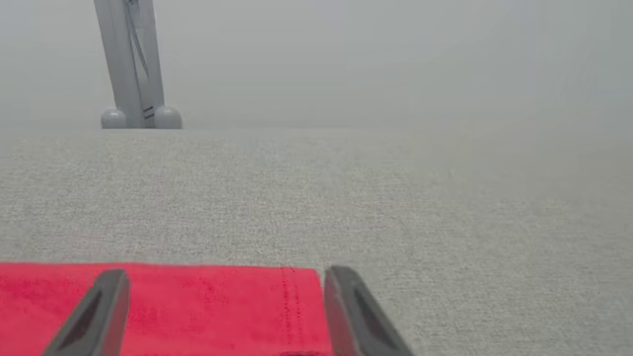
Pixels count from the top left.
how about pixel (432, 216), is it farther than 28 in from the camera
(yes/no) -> No.
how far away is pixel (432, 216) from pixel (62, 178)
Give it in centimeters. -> 24.0
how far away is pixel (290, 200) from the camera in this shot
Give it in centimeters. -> 30.9
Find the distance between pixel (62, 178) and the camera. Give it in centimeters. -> 30.9
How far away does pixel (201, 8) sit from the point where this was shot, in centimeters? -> 61.7
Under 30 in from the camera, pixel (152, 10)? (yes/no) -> Yes.
